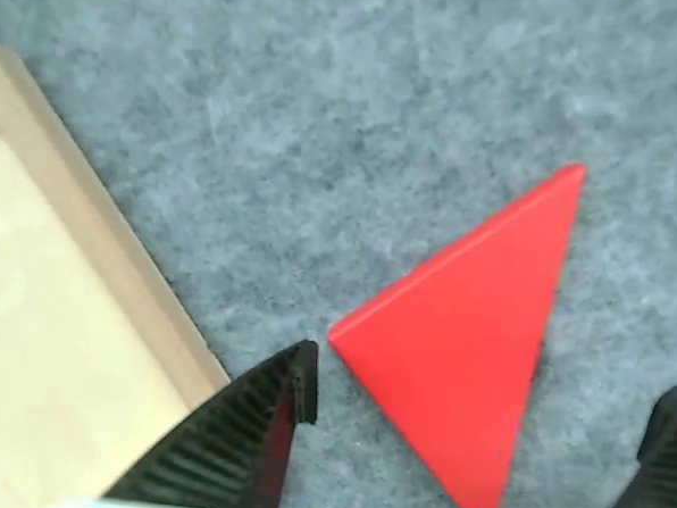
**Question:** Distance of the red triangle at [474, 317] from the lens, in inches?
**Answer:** 4.6 inches.

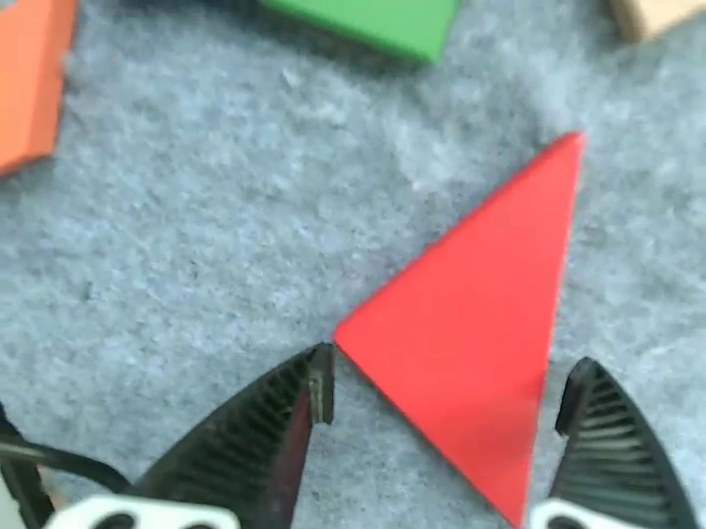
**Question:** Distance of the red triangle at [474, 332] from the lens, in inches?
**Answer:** 4.4 inches.

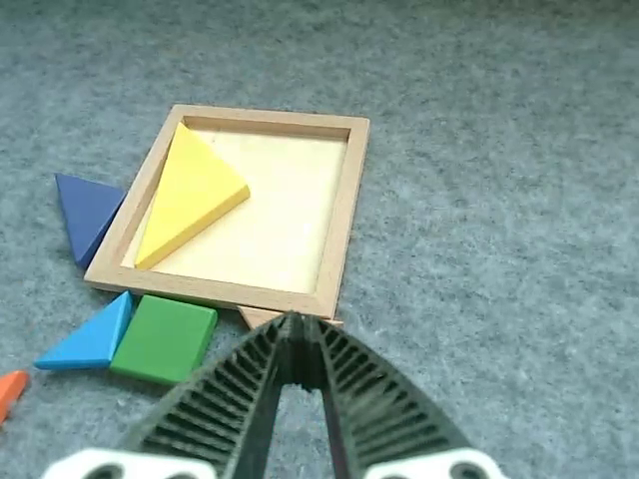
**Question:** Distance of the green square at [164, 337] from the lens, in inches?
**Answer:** 7.6 inches.

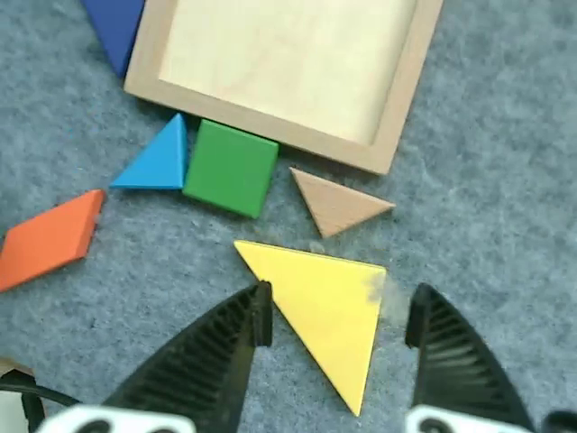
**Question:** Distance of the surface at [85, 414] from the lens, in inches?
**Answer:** 2.8 inches.

